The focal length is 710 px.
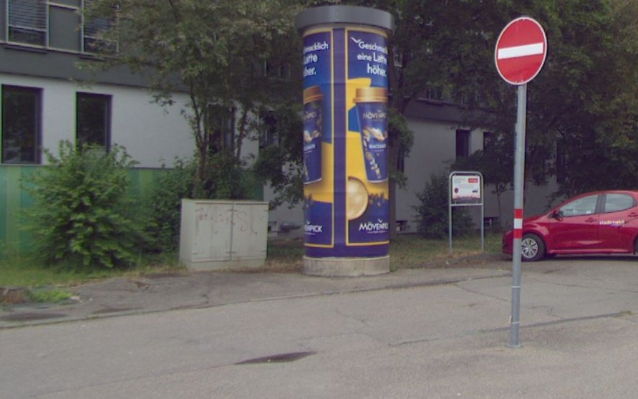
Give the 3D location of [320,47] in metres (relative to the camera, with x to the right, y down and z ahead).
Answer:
(0.04, -2.32, 11.40)

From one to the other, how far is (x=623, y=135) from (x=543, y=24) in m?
13.0

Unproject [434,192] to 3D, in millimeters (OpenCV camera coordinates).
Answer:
(3290, -183, 19879)

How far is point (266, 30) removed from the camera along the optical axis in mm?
11307

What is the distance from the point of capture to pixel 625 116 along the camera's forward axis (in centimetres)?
1993

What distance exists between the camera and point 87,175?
40.1 ft

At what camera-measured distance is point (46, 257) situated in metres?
12.6

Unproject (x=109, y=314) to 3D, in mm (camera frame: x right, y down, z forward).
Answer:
(-2401, 1290, 8864)

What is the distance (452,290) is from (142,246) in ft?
21.9

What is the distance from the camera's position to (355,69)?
11.3 metres

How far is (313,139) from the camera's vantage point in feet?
37.9

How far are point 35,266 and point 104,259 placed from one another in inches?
45.9

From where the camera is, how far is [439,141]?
24.0m

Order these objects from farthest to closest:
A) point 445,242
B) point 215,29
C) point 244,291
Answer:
point 445,242 → point 215,29 → point 244,291

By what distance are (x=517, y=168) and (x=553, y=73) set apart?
201 inches

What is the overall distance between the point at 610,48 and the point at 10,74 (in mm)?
14543

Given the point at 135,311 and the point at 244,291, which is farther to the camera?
the point at 244,291

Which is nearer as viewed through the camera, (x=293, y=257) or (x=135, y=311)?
(x=135, y=311)

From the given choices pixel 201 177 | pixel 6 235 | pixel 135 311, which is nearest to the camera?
pixel 135 311

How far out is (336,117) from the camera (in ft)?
37.2

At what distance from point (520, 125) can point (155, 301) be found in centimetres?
1313

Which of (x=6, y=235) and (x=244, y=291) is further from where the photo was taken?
(x=6, y=235)

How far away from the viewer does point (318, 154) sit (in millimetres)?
11503
